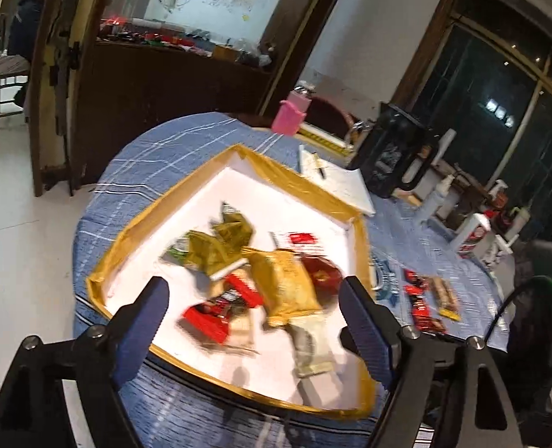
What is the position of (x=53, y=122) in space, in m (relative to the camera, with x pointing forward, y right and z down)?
(0.795, -1.047, -0.480)

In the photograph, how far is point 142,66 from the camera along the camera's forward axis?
0.904 m

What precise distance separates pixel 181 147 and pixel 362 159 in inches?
18.08

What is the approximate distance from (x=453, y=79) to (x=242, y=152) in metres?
1.849

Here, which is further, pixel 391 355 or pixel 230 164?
pixel 230 164

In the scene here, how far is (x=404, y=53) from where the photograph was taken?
1339 mm

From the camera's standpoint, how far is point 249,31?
1.309 meters

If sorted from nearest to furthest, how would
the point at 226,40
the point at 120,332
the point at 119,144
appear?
1. the point at 120,332
2. the point at 119,144
3. the point at 226,40

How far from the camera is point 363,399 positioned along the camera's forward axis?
177 mm

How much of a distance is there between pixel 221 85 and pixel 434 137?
1227 millimetres

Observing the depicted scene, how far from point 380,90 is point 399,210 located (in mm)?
1348

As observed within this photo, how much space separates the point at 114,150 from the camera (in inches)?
44.28

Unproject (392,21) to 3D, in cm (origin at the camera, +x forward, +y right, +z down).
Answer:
(128.1, 90.0, -144.7)

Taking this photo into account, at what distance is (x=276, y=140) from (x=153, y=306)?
56.7cm

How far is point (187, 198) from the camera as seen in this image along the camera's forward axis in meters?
0.274

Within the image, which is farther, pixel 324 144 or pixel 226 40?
pixel 226 40

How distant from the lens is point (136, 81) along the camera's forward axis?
0.943m

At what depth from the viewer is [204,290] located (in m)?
0.208

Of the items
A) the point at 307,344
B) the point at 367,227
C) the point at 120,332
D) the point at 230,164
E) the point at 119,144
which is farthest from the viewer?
the point at 119,144

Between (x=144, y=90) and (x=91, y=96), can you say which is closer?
(x=91, y=96)

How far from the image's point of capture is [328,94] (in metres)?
1.790

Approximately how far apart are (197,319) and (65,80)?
1.217 m

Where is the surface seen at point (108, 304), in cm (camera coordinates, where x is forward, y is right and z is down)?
(15.3, -12.2, 6.2)
